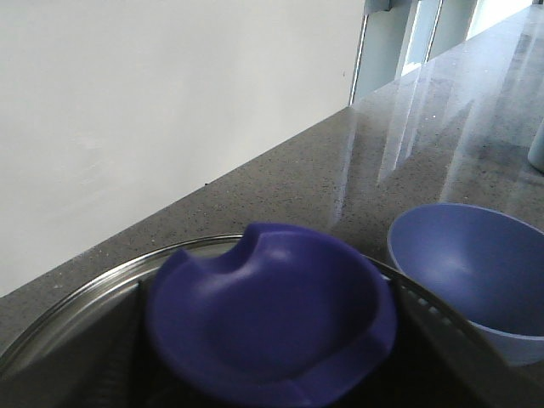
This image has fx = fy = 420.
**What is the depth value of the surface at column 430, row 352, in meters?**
Roughly 0.079 meters from the viewpoint.

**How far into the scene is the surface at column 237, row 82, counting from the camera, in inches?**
Its depth is about 19.1 inches.

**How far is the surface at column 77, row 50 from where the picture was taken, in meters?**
0.323 meters or so.

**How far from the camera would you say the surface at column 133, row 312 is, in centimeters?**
8.9 centimeters.

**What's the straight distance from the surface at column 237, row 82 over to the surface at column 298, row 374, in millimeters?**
roughly 424 millimeters

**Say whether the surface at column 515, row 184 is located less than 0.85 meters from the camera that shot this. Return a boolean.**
true

